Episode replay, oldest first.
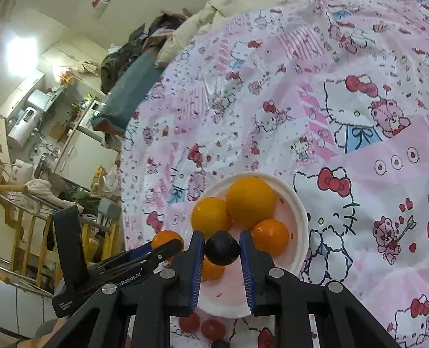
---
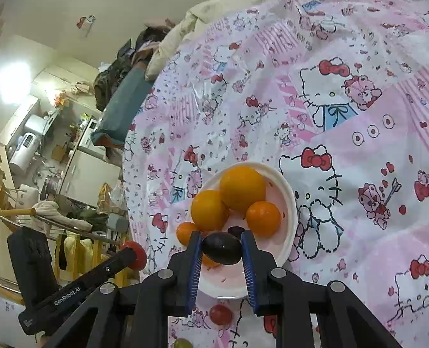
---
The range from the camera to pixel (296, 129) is 25 cm.
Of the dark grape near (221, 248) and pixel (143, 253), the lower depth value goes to the dark grape near (221, 248).
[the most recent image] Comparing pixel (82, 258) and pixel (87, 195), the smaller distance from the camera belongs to pixel (82, 258).
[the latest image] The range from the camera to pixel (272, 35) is 34 cm.
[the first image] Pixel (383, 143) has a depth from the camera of 16 cm.
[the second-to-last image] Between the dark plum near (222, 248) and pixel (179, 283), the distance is 4 cm.
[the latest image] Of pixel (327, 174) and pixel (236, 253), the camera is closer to pixel (236, 253).
